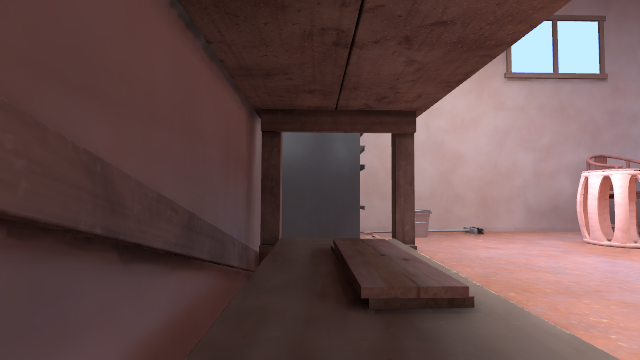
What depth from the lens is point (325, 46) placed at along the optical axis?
2.307 feet

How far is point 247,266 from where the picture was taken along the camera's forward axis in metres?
0.997

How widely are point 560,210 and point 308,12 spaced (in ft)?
14.339

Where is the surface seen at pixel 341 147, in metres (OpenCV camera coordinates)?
(0.104, -0.157, 1.639)

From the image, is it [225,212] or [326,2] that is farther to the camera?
[225,212]

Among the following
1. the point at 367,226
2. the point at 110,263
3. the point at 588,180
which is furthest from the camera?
the point at 367,226

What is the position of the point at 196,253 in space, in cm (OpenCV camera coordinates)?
(-20.5, 12.2, 56.2)

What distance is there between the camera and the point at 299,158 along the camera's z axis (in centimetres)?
163.3

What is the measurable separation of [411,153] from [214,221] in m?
0.750

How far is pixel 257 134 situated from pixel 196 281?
0.842 metres

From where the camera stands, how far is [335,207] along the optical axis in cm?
162.5

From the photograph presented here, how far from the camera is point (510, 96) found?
393.6cm

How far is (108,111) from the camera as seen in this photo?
398 millimetres

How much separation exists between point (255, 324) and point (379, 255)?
35.8cm

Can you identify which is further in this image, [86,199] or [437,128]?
[437,128]

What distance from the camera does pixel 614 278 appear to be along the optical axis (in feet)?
5.420

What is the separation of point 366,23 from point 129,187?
1.566 feet

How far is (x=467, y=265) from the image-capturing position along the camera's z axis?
1.942 m

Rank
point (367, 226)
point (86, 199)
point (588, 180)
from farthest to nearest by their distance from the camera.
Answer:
point (367, 226), point (588, 180), point (86, 199)

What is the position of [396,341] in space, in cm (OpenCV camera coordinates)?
(8.2, 17.3, 36.2)

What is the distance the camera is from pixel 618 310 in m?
1.185

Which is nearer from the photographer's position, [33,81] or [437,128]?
[33,81]

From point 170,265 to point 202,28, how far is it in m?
0.432
